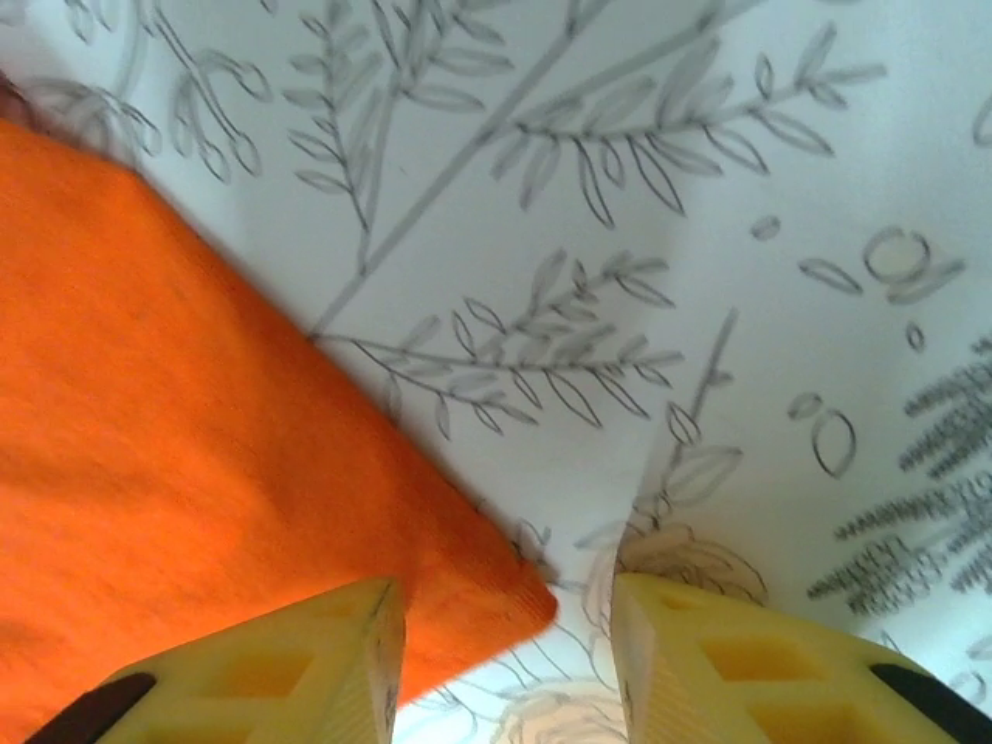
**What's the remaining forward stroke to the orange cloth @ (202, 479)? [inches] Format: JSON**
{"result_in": 0.7}

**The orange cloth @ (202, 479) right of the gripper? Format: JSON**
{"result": false}

